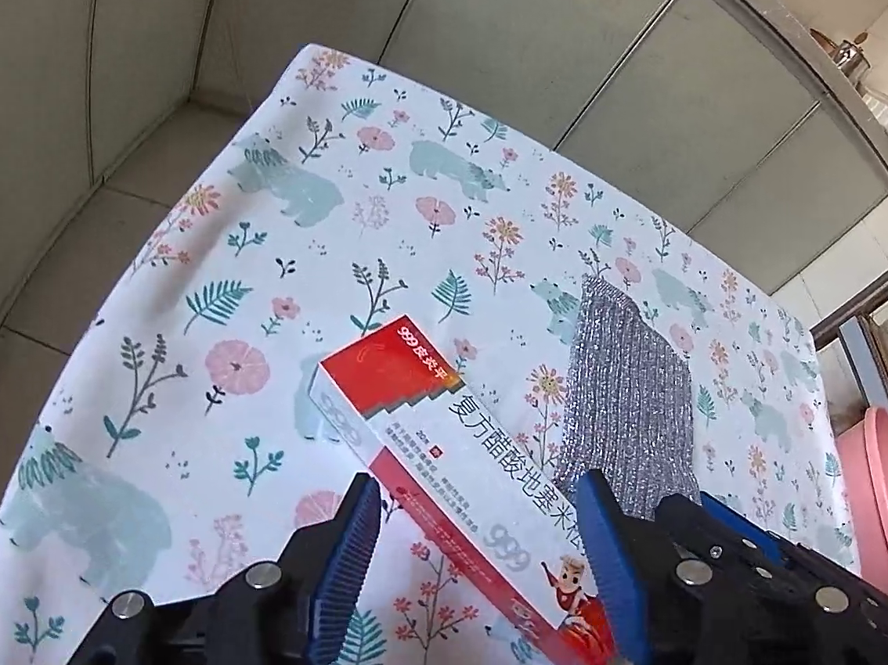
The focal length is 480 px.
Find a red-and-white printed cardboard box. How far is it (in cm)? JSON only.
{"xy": [391, 397], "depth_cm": 15.0}
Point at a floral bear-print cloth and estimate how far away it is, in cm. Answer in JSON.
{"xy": [366, 199], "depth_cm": 22.6}
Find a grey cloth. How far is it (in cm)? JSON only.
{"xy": [631, 411], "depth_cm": 23.2}
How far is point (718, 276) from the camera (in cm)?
36.7
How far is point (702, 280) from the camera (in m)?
0.355
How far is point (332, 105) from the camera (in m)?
0.248
